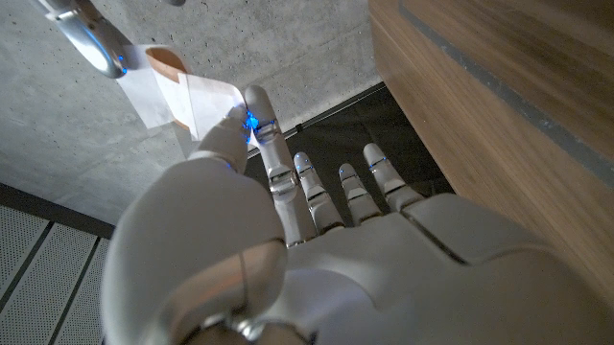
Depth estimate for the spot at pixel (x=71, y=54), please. ~587 mm
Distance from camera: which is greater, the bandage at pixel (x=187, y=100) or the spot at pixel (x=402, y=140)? The spot at pixel (x=402, y=140)
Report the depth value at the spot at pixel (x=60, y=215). ~1004 mm
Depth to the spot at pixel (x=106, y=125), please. ~753 mm
